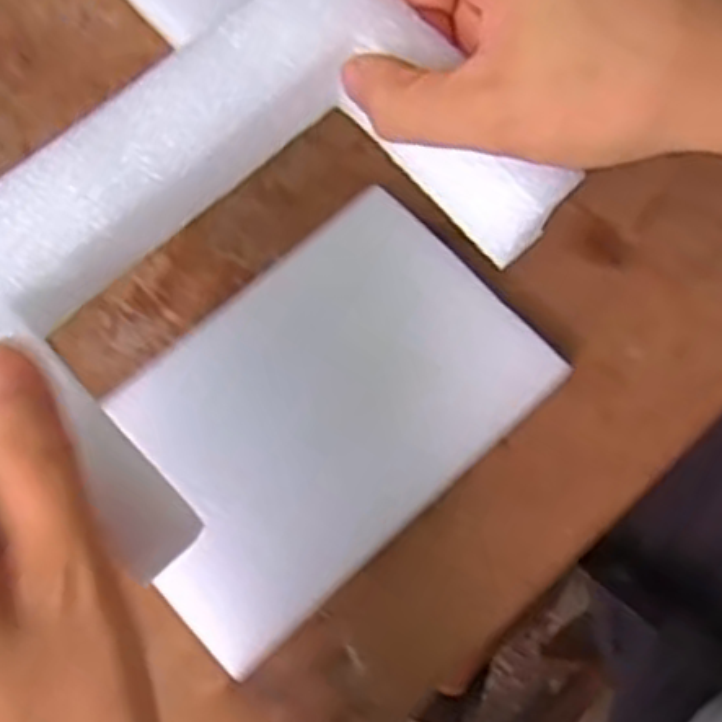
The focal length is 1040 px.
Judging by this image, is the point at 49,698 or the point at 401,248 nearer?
the point at 49,698

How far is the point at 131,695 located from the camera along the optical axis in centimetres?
22.7

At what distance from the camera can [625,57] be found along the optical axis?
282mm

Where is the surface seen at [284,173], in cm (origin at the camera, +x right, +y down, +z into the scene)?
(-3.3, -8.1, 45.1)

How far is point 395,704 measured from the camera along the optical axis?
386mm

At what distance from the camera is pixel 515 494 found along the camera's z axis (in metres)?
0.41

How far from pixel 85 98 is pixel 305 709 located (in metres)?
0.27

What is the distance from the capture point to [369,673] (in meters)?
0.39

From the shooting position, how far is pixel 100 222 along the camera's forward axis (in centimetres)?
29.4

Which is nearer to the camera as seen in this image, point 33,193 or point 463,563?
point 33,193

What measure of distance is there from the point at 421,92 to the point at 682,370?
0.623 ft

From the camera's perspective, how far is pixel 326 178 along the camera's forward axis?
451 millimetres

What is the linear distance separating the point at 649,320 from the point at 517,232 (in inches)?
5.18

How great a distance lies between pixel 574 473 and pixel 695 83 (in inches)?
7.06

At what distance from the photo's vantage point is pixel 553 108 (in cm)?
29.1

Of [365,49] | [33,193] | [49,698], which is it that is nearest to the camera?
[49,698]

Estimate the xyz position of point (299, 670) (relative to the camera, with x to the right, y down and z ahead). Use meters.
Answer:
(-0.023, 0.115, 0.386)

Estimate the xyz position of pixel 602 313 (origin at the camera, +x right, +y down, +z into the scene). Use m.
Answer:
(0.100, -0.020, 0.441)

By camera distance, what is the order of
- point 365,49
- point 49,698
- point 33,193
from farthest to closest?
point 365,49, point 33,193, point 49,698

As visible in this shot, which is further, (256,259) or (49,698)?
(256,259)

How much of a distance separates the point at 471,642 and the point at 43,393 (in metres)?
0.22

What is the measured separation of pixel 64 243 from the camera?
0.29m

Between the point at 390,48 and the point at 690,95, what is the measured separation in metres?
0.09
